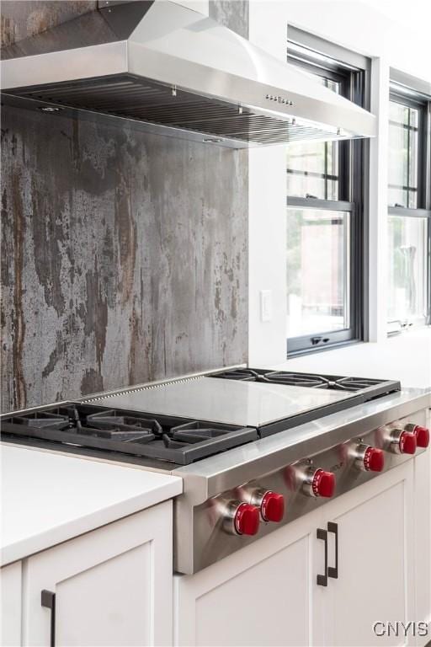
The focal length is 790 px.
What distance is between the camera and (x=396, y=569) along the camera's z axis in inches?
85.0

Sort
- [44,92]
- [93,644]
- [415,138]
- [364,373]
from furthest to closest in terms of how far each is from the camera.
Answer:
[415,138], [364,373], [44,92], [93,644]

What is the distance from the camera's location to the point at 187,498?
4.46ft

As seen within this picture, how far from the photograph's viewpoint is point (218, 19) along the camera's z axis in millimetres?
2531

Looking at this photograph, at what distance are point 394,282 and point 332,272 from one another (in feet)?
2.17

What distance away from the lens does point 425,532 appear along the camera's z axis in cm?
234

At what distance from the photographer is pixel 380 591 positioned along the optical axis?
208 cm

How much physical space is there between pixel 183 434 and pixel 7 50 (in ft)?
2.92

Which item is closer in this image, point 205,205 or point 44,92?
point 44,92

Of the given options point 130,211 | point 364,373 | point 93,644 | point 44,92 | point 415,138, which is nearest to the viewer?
point 93,644

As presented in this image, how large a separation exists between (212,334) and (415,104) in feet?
7.34

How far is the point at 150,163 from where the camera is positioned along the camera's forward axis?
2.22 metres

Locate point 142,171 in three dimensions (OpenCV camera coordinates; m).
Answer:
(-0.20, -0.42, 2.19)

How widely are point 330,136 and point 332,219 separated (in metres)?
1.21

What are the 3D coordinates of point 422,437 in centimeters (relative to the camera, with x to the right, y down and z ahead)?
(55, 30, 210)

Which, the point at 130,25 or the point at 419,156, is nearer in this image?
the point at 130,25

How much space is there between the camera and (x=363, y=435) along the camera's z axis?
1897 mm

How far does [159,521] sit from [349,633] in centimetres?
83

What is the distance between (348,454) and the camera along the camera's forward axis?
1837mm

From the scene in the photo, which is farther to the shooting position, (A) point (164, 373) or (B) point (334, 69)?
(B) point (334, 69)

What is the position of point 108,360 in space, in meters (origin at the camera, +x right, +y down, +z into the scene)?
(-0.28, 0.10, 2.07)

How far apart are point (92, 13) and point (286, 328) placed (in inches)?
56.4

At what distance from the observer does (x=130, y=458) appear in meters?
1.46
